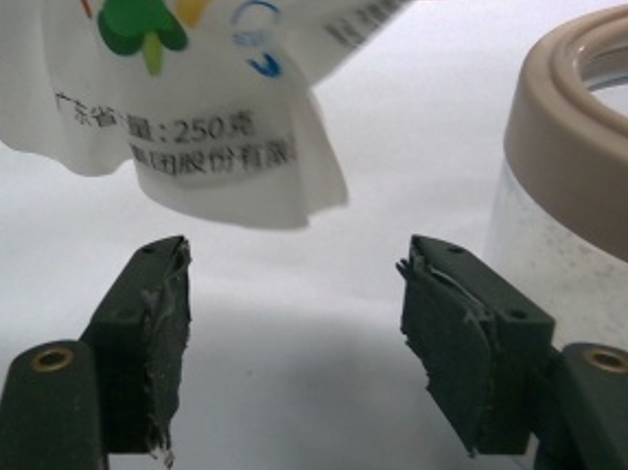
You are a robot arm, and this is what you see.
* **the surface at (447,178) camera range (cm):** 22.5
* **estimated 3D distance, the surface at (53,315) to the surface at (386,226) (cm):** 14.0
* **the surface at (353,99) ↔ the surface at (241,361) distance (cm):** 19.1
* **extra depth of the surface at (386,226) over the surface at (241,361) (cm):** 4.6
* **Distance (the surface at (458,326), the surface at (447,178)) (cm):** 15.3
